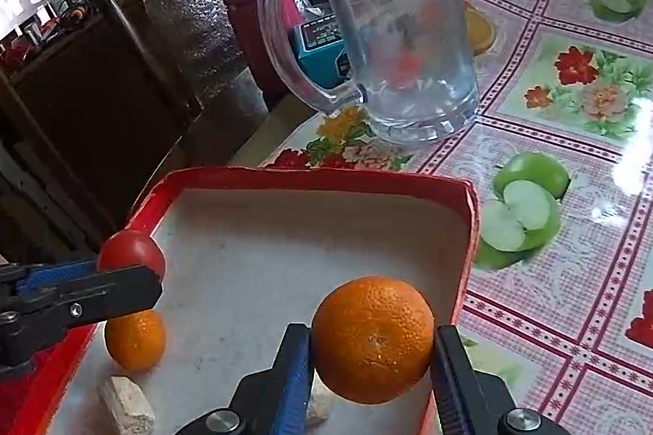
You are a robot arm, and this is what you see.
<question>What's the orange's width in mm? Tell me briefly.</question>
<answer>Approximately 32 mm.</answer>
